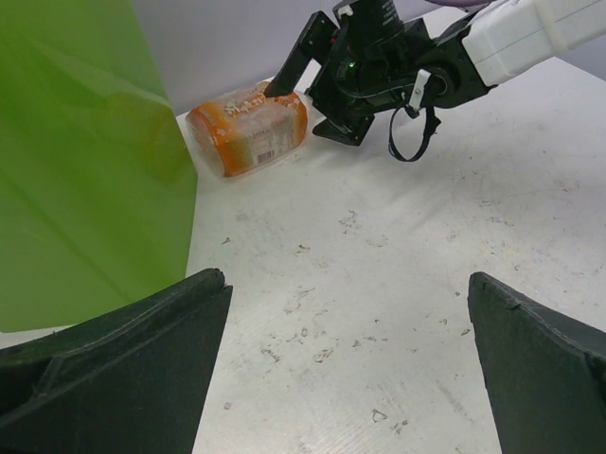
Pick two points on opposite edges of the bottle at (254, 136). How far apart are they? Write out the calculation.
True span ≈ 11.3 cm
Edges: (235, 91), (266, 162)
Span in pixels = sqrt((266 - 235)^2 + (162 - 91)^2) = 77 px
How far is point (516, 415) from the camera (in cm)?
10.2
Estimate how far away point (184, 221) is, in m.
0.489
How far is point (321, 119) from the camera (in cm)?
63.7
